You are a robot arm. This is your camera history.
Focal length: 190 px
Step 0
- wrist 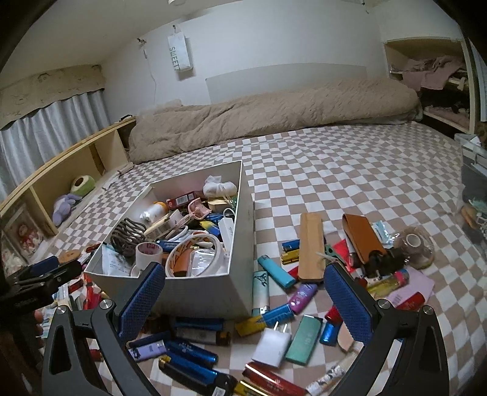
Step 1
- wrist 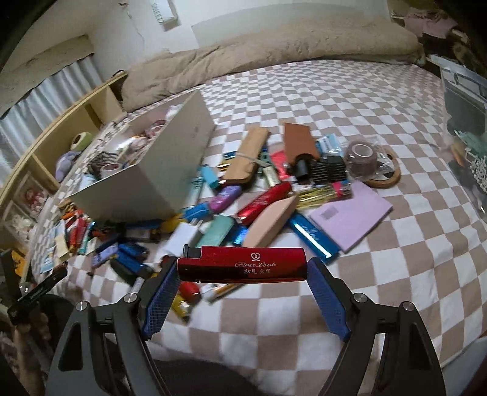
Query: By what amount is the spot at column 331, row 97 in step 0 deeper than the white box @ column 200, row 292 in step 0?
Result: around 60.0 centimeters
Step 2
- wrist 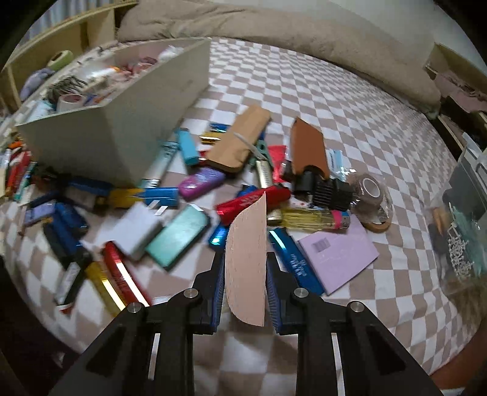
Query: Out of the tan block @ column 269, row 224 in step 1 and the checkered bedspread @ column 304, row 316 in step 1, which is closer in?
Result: the checkered bedspread
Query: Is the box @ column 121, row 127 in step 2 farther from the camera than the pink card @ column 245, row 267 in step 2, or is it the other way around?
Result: the box
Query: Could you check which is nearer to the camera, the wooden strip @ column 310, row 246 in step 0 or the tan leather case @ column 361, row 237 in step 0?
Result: the tan leather case
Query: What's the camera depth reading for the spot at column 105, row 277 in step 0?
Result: around 20.0 centimeters
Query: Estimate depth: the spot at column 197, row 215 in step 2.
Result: around 17.8 centimeters
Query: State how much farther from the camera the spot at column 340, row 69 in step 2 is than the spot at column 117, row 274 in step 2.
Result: around 48.0 centimeters
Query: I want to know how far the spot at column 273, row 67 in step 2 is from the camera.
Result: around 46.2 centimeters
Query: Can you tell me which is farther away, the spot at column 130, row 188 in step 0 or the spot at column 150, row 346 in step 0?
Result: the spot at column 130, row 188 in step 0
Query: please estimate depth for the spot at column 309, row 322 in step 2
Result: around 6.1 centimeters
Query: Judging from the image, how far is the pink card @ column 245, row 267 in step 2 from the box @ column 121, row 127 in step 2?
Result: around 15.8 centimeters
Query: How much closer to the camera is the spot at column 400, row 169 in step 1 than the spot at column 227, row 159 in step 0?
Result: 54.5 centimeters
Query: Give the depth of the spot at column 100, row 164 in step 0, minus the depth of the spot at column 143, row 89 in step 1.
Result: 17.0 centimeters
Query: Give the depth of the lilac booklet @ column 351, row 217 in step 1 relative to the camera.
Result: around 19.3 centimeters
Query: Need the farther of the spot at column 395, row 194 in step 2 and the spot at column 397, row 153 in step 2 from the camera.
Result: the spot at column 397, row 153 in step 2
